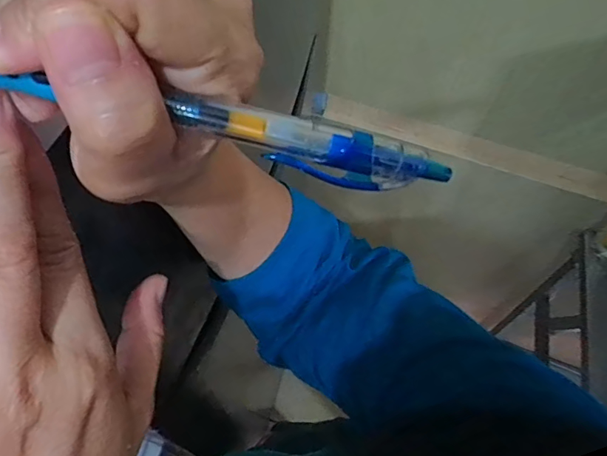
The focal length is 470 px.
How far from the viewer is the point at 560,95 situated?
33.49 inches

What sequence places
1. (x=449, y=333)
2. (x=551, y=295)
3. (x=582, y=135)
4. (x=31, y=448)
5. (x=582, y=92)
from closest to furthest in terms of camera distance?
(x=31, y=448)
(x=449, y=333)
(x=582, y=92)
(x=582, y=135)
(x=551, y=295)

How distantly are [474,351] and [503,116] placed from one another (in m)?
0.85

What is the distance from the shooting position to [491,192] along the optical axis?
1061 millimetres

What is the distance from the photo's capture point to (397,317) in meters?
0.31

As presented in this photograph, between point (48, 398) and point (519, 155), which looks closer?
point (48, 398)

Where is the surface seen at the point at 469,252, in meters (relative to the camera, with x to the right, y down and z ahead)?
(0.442, 0.064, 1.260)

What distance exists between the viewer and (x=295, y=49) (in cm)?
58.5

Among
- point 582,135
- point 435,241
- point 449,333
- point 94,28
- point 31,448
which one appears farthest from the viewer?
point 435,241

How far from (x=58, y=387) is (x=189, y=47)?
0.11m

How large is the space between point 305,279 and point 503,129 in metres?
0.89

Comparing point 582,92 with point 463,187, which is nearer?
point 582,92

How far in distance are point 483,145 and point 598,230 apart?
0.856 feet

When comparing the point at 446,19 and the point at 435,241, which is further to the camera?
the point at 435,241

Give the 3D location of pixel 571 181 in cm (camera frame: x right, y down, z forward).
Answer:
(52.5, -9.0, 92.8)

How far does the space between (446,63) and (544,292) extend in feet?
1.79

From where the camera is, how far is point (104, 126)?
103 millimetres

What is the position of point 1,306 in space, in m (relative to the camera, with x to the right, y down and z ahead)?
(-0.086, 0.023, 0.136)

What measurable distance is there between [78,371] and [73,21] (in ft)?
0.36

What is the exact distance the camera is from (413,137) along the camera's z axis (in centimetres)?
97.2

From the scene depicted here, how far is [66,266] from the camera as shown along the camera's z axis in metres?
0.16

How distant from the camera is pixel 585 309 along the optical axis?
3.184 feet

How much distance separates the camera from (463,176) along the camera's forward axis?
1.05 metres
